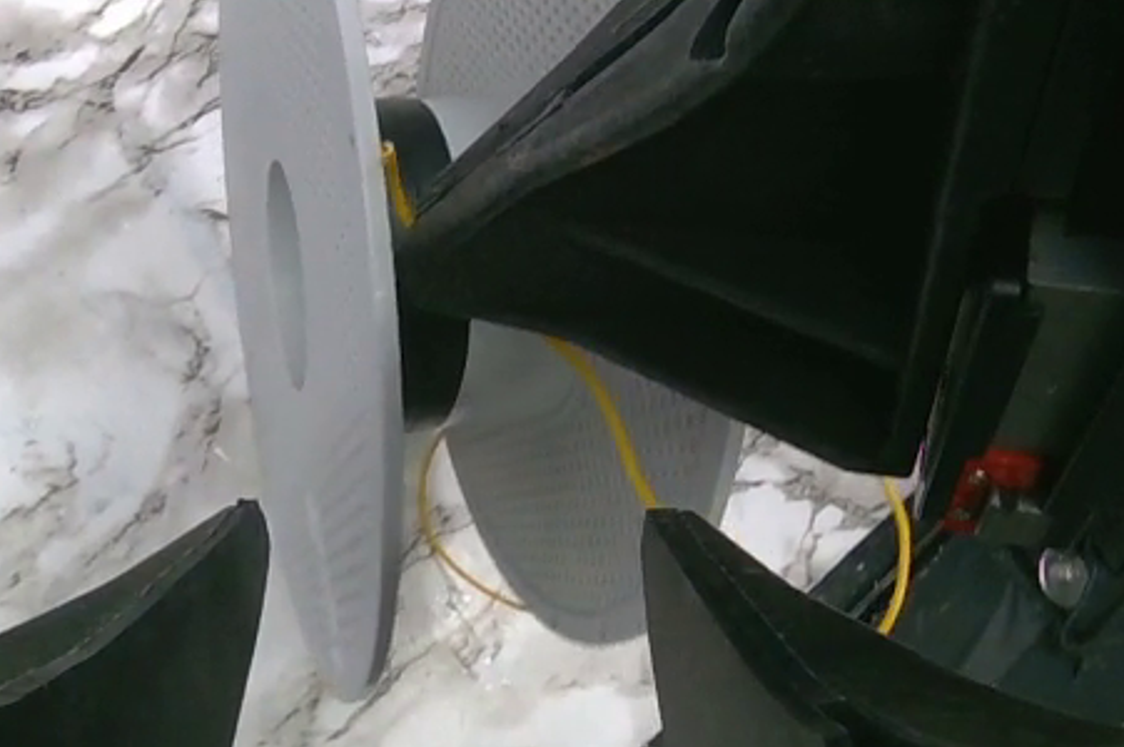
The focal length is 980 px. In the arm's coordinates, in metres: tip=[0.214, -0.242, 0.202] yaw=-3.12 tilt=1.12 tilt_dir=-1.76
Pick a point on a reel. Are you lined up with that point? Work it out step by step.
Reel: at (559, 436)
Going straight down, the gripper lands at: (411, 546)
Offset right in the image: about 0.056 m
Offset up in the image: about 0.032 m
Image right, in the arm's axes = (cos(yaw), sin(yaw)) = (cos(-3.12), sin(-3.12)) = (-1.000, -0.022)
Image up, in the arm's axes = (-sin(yaw), cos(yaw)) = (0.022, -1.000)
Move = offset right * image right + offset up * image up = 0.056 * (-1.000, -0.022) + 0.032 * (0.022, -1.000) = (-0.055, -0.033) m
New position = tip + move = (0.214, -0.242) + (-0.055, -0.033) = (0.159, -0.275) m
Distance to move = sqrt((-0.055)^2 + (-0.033)^2) = 0.064 m
Lined up (within 0.02 m)? 0.064 >= 0.02, so no
